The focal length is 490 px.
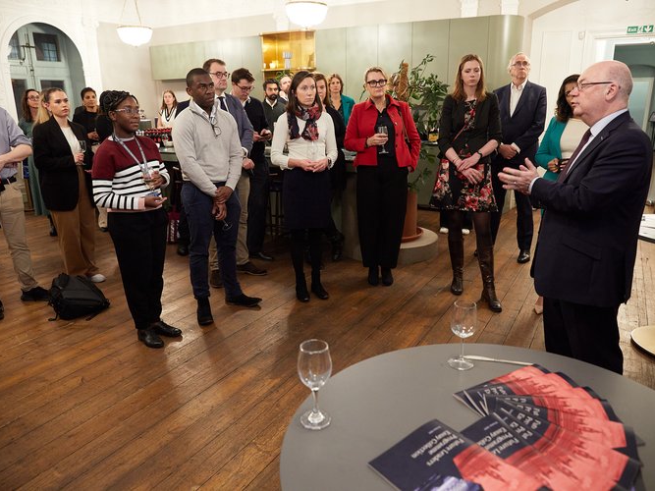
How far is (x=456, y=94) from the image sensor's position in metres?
3.45

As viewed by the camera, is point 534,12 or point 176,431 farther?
point 534,12

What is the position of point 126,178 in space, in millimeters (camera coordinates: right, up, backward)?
(-1103, 369, -2693)

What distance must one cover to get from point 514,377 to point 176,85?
9932 mm

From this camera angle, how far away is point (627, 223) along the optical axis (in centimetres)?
182

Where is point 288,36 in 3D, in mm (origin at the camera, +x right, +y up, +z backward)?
(-649, 3458, -8103)

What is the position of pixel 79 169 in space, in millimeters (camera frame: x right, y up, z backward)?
(-2062, 632, -4082)

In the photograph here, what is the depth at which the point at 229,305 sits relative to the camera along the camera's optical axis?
3.69 meters

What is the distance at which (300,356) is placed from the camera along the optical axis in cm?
123

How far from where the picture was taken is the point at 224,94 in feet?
12.6

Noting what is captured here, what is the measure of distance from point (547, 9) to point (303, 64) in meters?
3.65

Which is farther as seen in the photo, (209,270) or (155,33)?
(155,33)

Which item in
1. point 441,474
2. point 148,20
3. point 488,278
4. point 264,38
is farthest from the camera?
point 148,20

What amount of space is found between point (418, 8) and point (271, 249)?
447 centimetres

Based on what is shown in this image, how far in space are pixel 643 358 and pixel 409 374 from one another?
225 cm

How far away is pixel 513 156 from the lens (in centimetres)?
409

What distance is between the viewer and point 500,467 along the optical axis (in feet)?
3.24

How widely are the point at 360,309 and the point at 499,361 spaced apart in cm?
217

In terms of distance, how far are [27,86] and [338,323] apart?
7.46m

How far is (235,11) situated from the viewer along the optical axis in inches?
347

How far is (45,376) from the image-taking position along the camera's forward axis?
9.09 ft

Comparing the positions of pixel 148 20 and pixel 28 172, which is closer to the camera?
pixel 28 172

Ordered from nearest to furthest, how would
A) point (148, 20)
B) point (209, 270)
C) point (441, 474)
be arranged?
point (441, 474)
point (209, 270)
point (148, 20)
